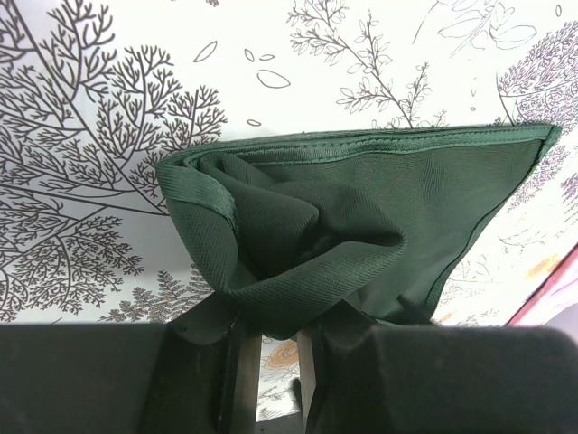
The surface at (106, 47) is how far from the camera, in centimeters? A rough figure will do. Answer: 8 cm
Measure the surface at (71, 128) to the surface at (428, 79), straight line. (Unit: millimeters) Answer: 115 mm
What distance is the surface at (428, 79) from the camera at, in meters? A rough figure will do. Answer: 0.13 m
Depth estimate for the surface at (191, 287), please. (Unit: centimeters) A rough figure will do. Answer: 15 cm
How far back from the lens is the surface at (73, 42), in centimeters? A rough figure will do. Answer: 8 cm
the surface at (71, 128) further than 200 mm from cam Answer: No
